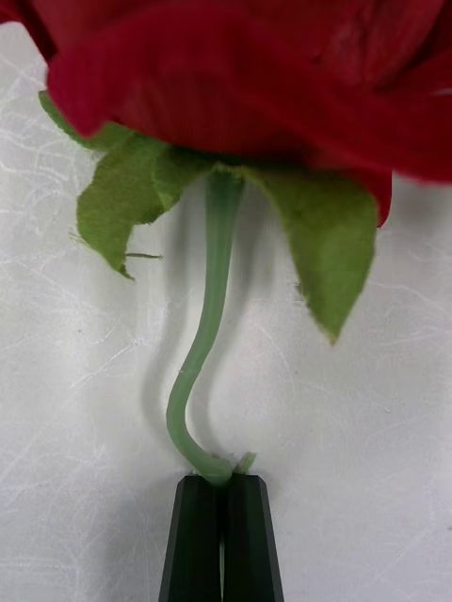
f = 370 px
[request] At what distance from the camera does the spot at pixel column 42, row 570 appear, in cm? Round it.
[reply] 10 centimeters.
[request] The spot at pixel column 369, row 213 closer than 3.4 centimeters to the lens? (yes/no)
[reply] No
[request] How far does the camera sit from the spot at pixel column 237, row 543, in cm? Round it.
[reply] The spot at pixel column 237, row 543 sits about 8 centimeters away.
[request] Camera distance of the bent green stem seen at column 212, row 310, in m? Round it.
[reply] Somewhere near 0.09 meters.
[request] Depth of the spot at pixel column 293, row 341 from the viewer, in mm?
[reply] I'd say 95 millimeters.
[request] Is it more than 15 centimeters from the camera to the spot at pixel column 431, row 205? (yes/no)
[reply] No
